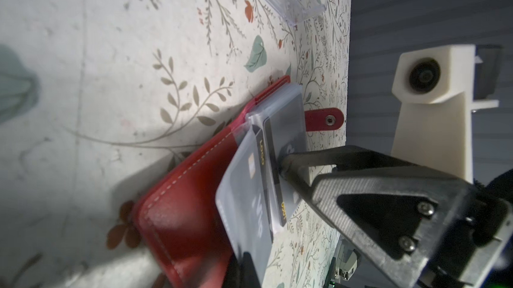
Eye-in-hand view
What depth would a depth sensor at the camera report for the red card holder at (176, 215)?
approximately 7.8 centimeters

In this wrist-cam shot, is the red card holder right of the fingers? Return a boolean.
false

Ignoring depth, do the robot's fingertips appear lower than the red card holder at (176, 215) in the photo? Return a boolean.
true

